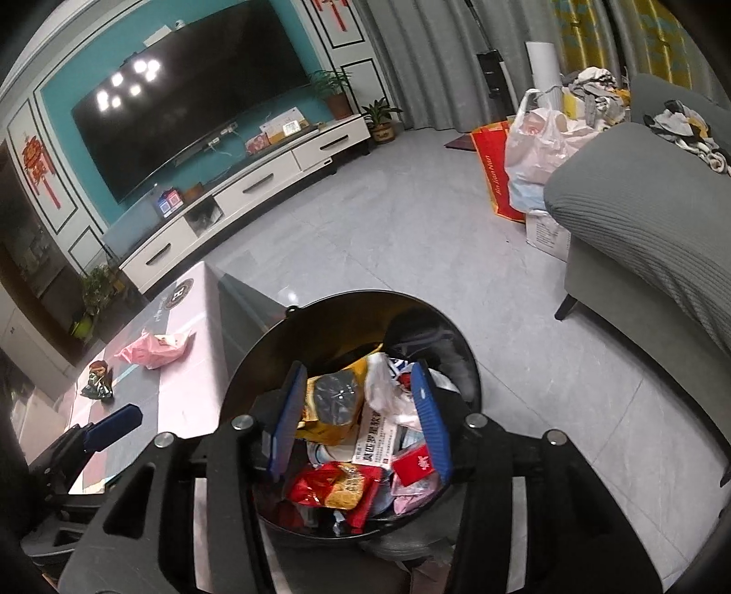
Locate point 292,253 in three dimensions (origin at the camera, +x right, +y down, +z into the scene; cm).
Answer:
(-32.8, -20.9, 129.5)

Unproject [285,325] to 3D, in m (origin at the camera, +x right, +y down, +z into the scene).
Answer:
(-0.078, 0.028, 0.280)

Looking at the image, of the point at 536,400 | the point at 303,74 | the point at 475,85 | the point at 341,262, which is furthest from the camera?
the point at 303,74

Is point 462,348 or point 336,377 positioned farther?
point 336,377

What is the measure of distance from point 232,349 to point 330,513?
10.06 inches

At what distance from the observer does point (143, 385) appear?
31.3 cm

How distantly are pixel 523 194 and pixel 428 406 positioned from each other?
0.825 m

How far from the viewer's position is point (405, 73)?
5.914ft

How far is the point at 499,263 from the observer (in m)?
0.816

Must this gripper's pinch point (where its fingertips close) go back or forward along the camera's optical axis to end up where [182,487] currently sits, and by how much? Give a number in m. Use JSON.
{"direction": "back", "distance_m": 0.076}

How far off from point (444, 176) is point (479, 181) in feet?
0.689

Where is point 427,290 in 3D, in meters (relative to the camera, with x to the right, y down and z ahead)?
(0.201, -0.022, 0.848)

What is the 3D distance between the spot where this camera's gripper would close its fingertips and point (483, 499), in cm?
8.7

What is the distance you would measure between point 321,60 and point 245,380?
7.956 feet

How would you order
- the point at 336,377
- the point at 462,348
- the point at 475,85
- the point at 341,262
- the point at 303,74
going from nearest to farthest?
the point at 462,348, the point at 336,377, the point at 341,262, the point at 475,85, the point at 303,74

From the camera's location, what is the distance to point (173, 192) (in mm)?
1487

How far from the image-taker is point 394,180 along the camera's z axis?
150.7cm

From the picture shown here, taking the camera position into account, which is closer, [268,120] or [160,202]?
[160,202]

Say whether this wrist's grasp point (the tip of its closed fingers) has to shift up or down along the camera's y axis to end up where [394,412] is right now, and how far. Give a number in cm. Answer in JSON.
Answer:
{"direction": "down", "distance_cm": 7.6}

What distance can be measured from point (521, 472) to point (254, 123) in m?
2.269

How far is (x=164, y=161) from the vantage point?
4.760 feet

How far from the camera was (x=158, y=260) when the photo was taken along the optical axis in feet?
5.064

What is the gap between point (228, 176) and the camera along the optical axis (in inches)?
63.50

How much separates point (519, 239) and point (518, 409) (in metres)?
0.595

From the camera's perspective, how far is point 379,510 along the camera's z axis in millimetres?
240

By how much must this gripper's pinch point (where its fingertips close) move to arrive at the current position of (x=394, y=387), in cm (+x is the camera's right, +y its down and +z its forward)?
(3.0, 4.8, 12.5)
